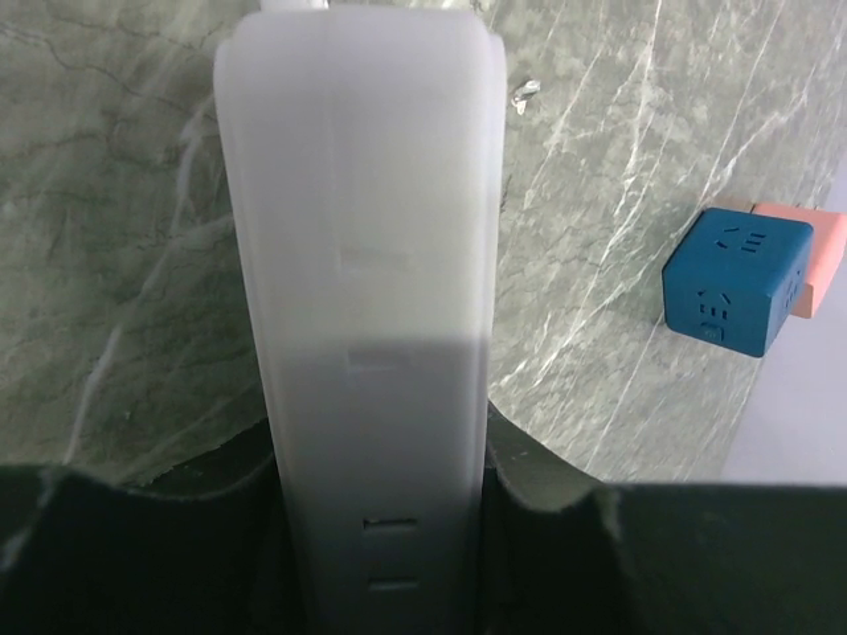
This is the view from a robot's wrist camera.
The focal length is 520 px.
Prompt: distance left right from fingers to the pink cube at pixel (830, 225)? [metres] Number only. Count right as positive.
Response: +0.291

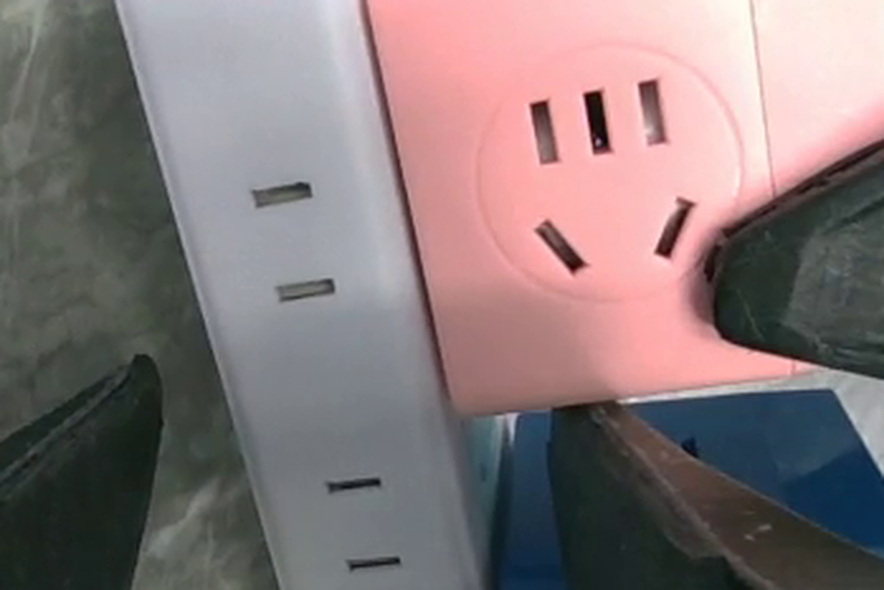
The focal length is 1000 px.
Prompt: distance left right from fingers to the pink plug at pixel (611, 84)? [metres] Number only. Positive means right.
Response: +0.031

